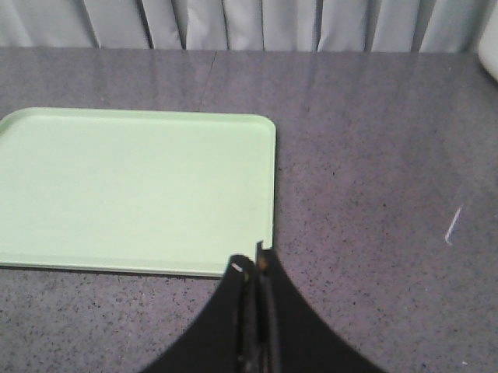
Q1. Tell me how much farther the gripper must advance to line up with the tray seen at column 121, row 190. No need to be exact. Say it as you would aloud.
A1. Thirty centimetres

Q2. Estimate how far the tray sits to the left or right of the gripper tips. No need to be exact. Say it as you would aloud.
A2. Left fifteen centimetres

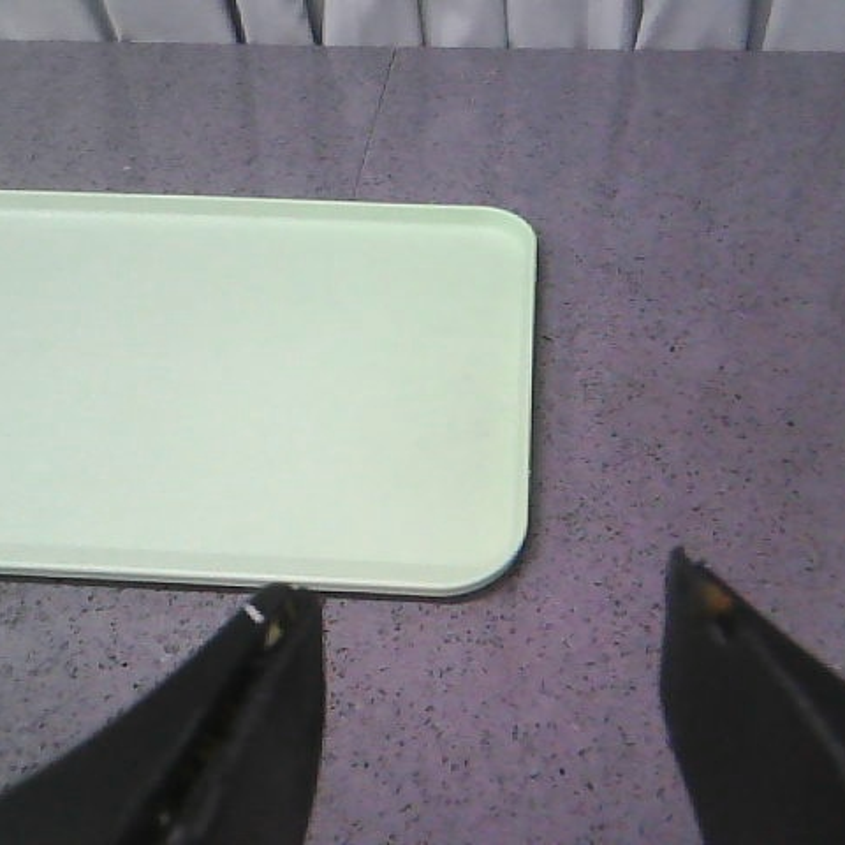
Q3. Tell me how much farther the gripper must advance to line up with the tray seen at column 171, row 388. No need to be exact. Say it as you would aloud.
A3. Twenty-nine centimetres

Q4. Estimate how far the tray sits to the left or right of the gripper tips. No need to be exact. Say it as you would aloud.
A4. Left fifteen centimetres

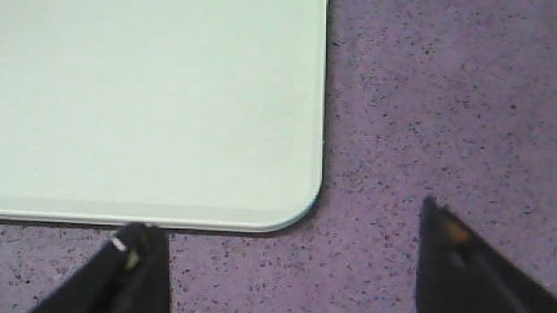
Q5. Tell me how much farther the gripper must advance to line up with the tray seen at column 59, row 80. No need to be exact. Say it as you would aloud.
A5. Twenty-nine centimetres

Q6. Estimate how far the tray sits to the left or right of the gripper tips. No need to be exact. Say it as you would aloud.
A6. Left fifteen centimetres

